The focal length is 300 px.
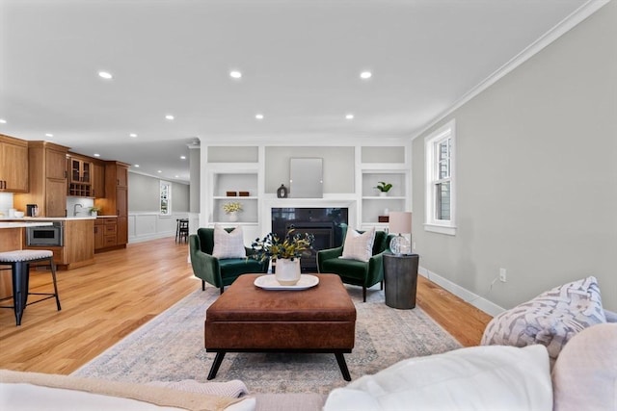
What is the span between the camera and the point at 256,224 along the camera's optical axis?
5.61m

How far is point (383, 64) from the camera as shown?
9.21 ft

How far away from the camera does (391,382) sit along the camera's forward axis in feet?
1.72

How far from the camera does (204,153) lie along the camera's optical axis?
560 cm

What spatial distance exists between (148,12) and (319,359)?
276 centimetres

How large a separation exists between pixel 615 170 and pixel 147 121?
17.6 feet

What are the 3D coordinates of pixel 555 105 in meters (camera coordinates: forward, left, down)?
(2.32, -1.93, -0.78)

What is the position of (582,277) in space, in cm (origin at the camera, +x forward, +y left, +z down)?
(211, -195, 51)

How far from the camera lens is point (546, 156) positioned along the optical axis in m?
2.42

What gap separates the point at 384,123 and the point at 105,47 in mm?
3658

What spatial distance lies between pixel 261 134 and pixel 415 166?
2842mm

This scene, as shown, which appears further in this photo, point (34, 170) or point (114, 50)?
point (34, 170)

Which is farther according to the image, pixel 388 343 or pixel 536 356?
pixel 388 343

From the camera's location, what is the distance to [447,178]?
13.8 feet

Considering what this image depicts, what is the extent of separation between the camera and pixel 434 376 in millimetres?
531

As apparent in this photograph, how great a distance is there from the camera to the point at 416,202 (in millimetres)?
5262

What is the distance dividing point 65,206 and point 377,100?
6954mm

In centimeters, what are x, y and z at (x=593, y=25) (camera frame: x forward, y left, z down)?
(201, -194, -122)

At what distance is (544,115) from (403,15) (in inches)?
56.7

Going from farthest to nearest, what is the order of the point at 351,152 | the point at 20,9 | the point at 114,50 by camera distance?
the point at 351,152, the point at 114,50, the point at 20,9

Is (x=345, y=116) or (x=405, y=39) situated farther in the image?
(x=345, y=116)

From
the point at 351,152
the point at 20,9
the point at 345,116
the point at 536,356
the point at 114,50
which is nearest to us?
the point at 536,356

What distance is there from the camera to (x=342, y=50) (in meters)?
2.55
